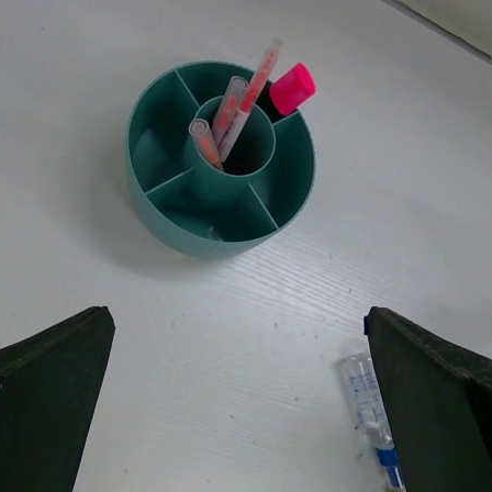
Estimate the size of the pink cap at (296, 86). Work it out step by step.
Real span ≈ 3.5 cm
Edges: (274, 104), (310, 75)
Span in the image = √((310 − 274)² + (104 − 75)²) = 46 px
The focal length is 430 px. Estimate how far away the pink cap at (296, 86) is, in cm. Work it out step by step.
Distance from the camera = focal length × real span / span in the image = 430 × 3.5 / 46 = 32.7 cm
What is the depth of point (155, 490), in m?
0.364
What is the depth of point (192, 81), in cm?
34.4
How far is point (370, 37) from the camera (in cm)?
50.9
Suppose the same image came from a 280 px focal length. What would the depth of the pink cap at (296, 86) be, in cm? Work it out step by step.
Distance from the camera = focal length × real span / span in the image = 280 × 3.5 / 46 = 21.3 cm
